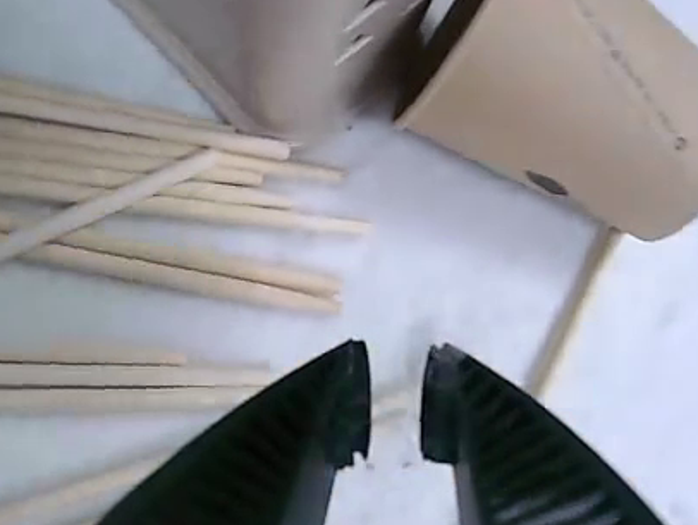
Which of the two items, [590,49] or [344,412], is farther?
[590,49]

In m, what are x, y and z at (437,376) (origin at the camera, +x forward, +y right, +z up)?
(0.128, 0.015, -0.019)

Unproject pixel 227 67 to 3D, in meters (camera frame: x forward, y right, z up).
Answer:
(0.218, -0.033, 0.053)

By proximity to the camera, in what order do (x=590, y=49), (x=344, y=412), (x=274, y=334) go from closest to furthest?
(x=344, y=412) < (x=590, y=49) < (x=274, y=334)

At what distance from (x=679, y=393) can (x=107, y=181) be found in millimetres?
182

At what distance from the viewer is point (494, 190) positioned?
245mm

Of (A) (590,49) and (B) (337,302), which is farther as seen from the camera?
(B) (337,302)

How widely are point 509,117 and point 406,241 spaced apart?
0.05m

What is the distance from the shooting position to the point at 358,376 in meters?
0.13

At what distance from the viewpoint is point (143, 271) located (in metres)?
0.22

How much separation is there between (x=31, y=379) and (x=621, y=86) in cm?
16.8

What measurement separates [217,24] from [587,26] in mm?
93

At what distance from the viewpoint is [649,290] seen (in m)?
0.24

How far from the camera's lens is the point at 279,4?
0.17m

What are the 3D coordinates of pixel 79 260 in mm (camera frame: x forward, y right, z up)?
(217, -72, 0)

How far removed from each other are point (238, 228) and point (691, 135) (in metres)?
0.13

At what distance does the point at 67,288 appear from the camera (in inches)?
8.54

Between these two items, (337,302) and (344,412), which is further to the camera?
(337,302)

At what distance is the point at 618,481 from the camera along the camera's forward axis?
0.319 feet

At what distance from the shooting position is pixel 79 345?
0.698ft

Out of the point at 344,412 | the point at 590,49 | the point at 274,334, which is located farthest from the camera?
the point at 274,334

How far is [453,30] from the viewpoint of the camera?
24.0 cm

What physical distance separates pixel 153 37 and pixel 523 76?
0.376 feet
